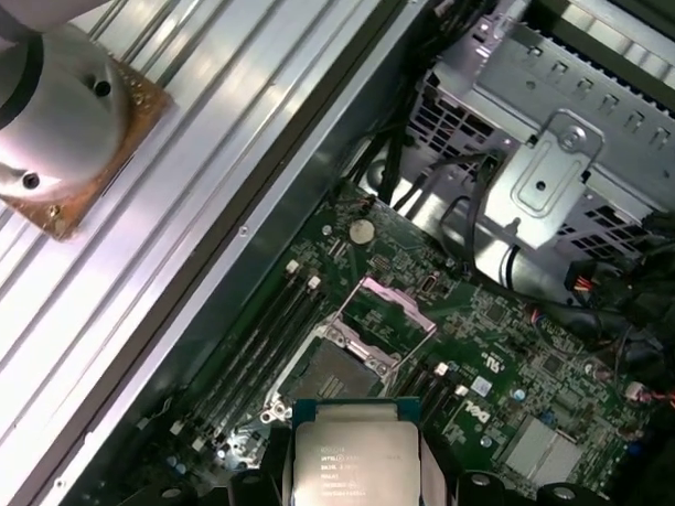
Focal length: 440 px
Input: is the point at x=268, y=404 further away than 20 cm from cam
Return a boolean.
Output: True
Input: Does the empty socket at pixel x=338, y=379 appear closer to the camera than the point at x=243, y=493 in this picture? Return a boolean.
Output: False
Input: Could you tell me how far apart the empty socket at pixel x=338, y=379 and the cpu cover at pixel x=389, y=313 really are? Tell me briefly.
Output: roughly 6.5 cm
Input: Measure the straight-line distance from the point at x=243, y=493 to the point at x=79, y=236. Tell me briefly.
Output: Around 34.7 cm.
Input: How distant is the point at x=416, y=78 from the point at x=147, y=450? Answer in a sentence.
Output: I get 34.1 cm.
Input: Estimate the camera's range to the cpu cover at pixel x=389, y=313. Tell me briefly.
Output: 34.2 cm from the camera.
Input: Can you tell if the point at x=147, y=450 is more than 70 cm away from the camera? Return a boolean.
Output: False
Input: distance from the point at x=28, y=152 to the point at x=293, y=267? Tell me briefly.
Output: Close to 20.9 cm.
